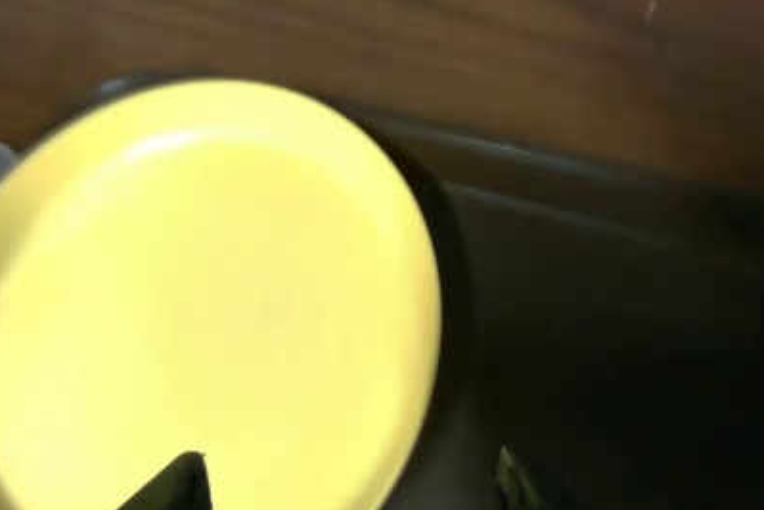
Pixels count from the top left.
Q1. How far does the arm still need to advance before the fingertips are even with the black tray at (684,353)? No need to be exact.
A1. Looks like 8 centimeters.

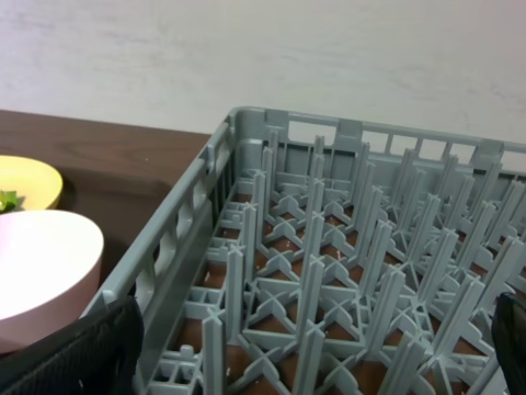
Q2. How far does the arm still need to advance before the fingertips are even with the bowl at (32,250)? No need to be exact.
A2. Looks like 17 centimeters.

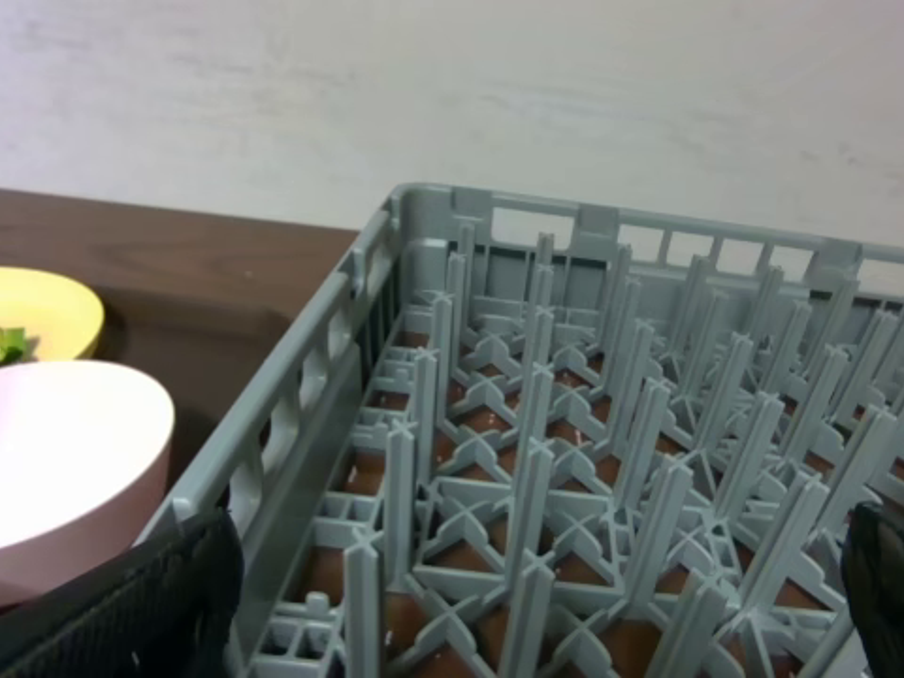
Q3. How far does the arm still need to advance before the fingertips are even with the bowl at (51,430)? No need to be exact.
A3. Looks like 17 centimeters.

